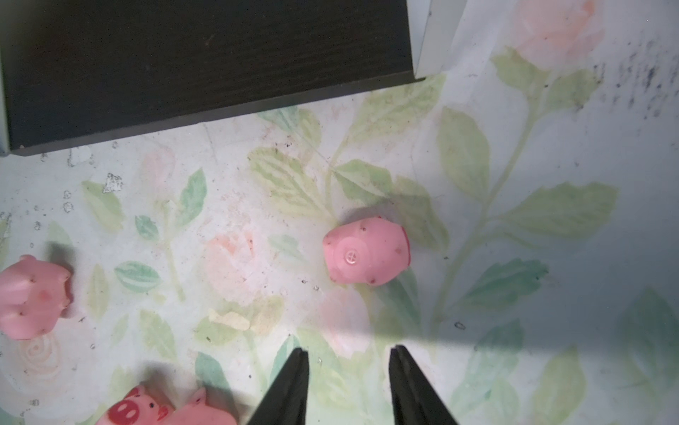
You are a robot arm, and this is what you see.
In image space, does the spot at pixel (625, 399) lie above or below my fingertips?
Below
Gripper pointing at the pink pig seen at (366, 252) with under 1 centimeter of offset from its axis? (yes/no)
No
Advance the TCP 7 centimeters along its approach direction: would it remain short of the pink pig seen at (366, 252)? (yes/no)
No
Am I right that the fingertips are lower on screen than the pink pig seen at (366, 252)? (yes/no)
Yes
